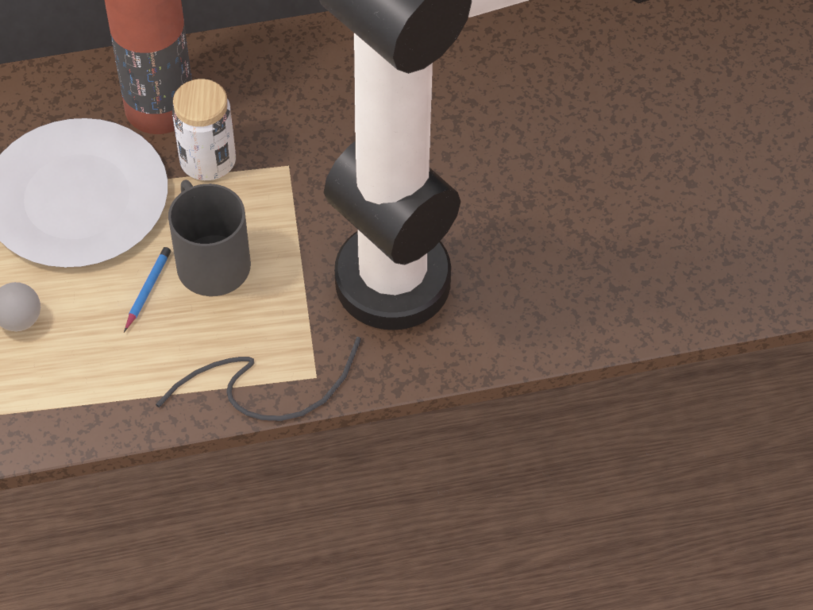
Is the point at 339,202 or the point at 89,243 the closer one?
the point at 339,202

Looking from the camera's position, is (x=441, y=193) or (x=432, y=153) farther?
(x=432, y=153)

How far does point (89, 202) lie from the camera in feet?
8.22

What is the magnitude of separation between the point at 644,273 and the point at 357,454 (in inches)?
41.47

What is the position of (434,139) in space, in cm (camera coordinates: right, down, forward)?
(3.5, -20.4, 256.4)

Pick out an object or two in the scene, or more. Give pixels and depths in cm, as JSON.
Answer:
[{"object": "ball", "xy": [18, 306], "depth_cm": 236.8}]

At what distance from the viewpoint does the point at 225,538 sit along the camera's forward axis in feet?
10.89

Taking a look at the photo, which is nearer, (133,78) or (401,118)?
(401,118)

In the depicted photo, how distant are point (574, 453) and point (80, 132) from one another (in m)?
1.18

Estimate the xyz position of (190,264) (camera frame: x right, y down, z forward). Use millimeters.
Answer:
(-249, -46, 2391)

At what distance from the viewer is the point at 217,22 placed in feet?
9.31

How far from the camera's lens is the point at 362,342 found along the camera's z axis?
2.40 meters

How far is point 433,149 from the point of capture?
2.56 metres

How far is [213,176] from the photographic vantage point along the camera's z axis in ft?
8.26

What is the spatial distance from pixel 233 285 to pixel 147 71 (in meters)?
0.28

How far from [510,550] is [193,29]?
3.304 ft

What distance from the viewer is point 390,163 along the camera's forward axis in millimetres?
2189

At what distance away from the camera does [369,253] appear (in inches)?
92.28
